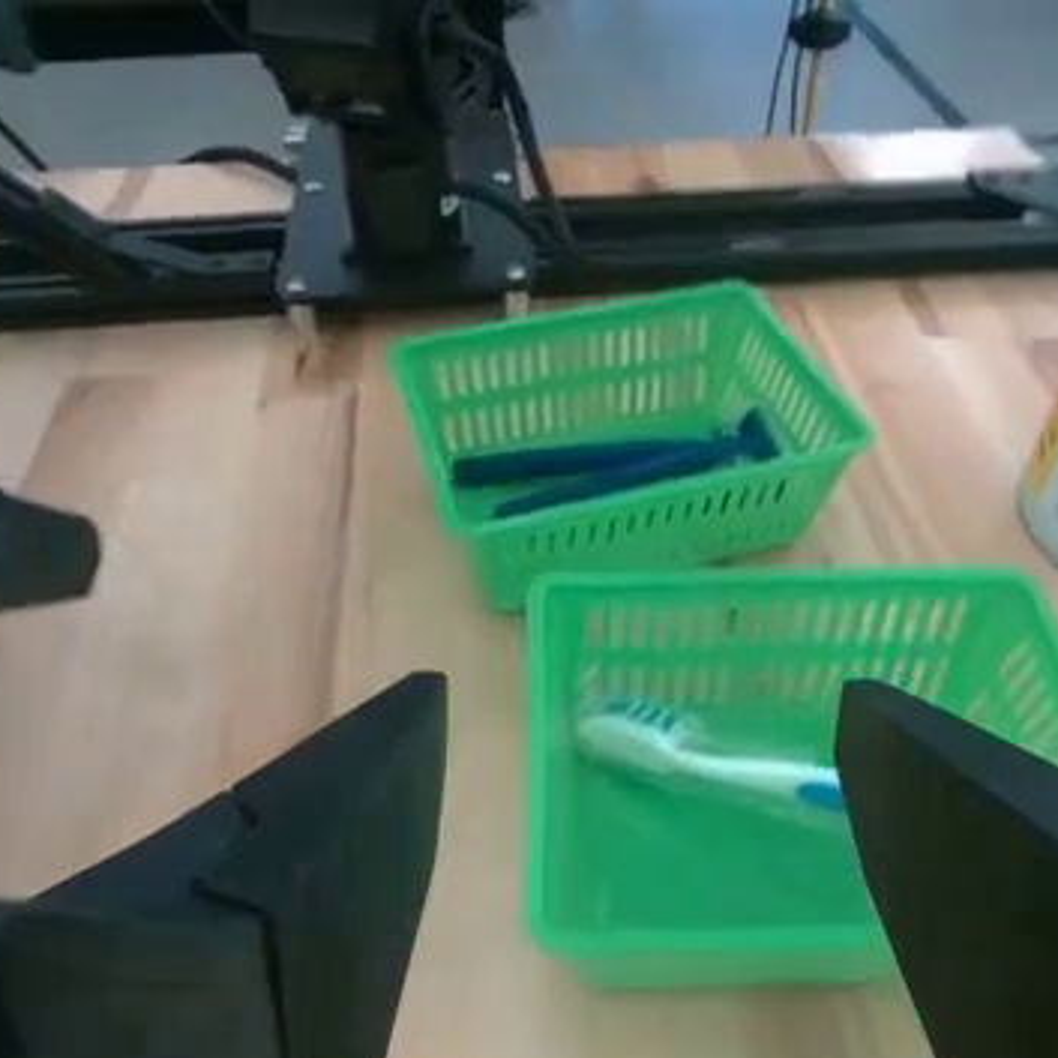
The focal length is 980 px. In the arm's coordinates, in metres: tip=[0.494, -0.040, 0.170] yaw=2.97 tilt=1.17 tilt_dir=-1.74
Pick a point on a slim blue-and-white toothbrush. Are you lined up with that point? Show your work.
Slim blue-and-white toothbrush: at (633, 732)
Spot straight below the gripper: below the image
Gap right in the image ~ 0.007 m
Gap up in the image ~ 0.107 m
Image right, in the arm's axes = (cos(yaw), sin(yaw)) = (cos(2.97), sin(2.97)) = (-0.985, 0.171)
Image up, in the arm's axes = (-sin(yaw), cos(yaw)) = (-0.171, -0.985)
Move = gap right * image right + gap up * image up = 0.007 * (-0.985, 0.171) + 0.107 * (-0.171, -0.985) = (-0.025, -0.104) m
Goal = tip + move = (0.494, -0.040) + (-0.025, -0.104) = (0.469, -0.144) m
Distance to move = sqrt((-0.025)**2 + (-0.104)**2) = 0.107 m
Lined up (within 0.02 m)? 0.107 >= 0.02, so no
